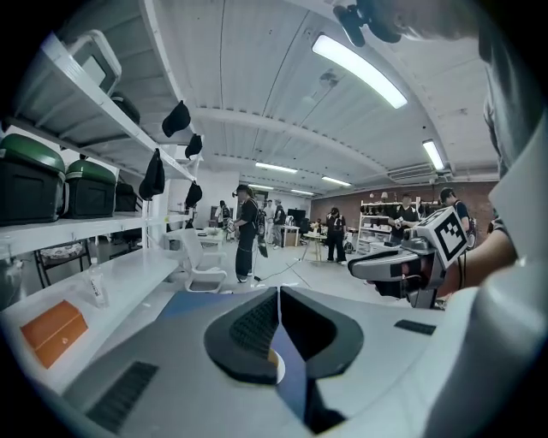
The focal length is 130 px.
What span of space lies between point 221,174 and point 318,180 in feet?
12.672

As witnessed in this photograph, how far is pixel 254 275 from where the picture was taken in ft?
7.423

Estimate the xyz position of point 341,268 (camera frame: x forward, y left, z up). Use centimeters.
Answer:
(282.6, -157.1, -112.5)

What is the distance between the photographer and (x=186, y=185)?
4253mm

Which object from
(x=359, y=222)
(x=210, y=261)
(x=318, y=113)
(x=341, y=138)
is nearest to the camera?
(x=210, y=261)

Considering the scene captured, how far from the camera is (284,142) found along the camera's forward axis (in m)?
2.784

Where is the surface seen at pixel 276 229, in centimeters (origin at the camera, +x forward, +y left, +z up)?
(450.0, 0.2, -27.9)

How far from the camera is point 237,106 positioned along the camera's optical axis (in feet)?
5.691

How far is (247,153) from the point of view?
3577 mm

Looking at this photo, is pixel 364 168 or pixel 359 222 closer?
pixel 364 168

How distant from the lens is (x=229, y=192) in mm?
4905

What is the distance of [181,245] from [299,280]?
2.142 metres

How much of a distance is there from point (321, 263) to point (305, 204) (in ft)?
9.743

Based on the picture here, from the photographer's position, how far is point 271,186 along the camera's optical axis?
16.591ft

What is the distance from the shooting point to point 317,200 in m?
6.005

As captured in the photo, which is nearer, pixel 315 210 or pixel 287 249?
pixel 287 249

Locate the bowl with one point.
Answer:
(281, 367)

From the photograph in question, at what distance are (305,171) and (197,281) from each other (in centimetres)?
446.4
